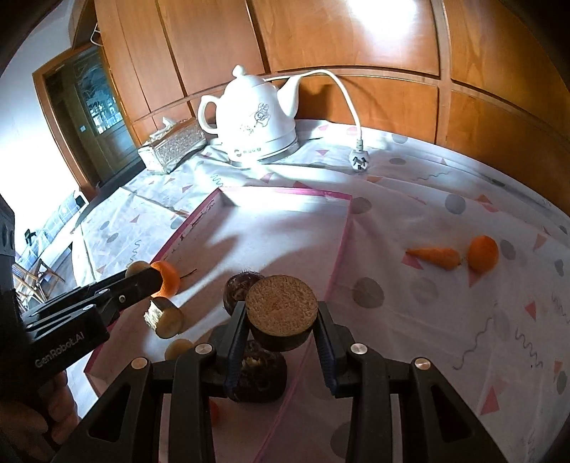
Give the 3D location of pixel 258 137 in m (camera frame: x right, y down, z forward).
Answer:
(-0.038, -0.193, 0.348)

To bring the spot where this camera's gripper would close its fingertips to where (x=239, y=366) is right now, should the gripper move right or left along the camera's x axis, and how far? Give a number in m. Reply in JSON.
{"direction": "left", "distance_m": 0.018}

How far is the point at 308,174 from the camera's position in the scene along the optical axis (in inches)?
12.14

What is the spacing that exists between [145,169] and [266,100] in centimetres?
52.6

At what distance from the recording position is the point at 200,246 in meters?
0.26

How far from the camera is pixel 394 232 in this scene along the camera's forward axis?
21.4 cm

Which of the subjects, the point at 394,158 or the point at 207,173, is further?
the point at 207,173

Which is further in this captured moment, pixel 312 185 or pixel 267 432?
pixel 312 185

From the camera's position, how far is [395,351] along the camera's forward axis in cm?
13.8

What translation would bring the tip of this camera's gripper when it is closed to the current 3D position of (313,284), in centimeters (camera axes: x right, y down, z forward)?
(2.9, -0.4, 6.3)

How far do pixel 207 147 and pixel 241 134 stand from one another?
247mm

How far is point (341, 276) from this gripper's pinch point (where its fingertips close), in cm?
8.4

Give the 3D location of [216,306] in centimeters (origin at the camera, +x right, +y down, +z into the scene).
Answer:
(-5.9, 5.5, 19.5)

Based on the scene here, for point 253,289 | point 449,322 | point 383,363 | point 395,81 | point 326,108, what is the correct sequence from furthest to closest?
1. point 326,108
2. point 395,81
3. point 449,322
4. point 253,289
5. point 383,363

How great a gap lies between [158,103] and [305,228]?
0.94 m

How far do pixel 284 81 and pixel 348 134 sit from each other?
0.20m

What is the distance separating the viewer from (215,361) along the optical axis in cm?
7.2

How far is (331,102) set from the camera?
0.38 m

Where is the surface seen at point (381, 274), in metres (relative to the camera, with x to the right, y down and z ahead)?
(0.093, 0.024, 0.186)

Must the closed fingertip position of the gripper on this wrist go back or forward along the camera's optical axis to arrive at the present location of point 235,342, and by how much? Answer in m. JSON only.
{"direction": "back", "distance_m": 0.046}

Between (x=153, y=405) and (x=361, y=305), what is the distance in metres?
0.16

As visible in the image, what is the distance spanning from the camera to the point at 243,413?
126mm

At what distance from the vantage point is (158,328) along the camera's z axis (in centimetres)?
16.3

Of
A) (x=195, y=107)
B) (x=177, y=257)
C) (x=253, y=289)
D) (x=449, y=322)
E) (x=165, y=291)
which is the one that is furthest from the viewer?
(x=195, y=107)

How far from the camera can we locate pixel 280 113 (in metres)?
0.33

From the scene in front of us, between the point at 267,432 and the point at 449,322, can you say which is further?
the point at 449,322

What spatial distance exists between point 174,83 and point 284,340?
877 millimetres
